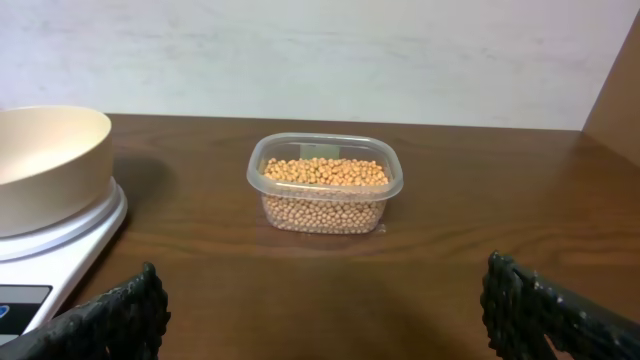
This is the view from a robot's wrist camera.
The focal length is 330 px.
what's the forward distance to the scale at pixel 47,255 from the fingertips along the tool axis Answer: 152 millimetres
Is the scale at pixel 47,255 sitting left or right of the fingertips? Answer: left
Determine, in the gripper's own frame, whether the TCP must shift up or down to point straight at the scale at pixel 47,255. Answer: down
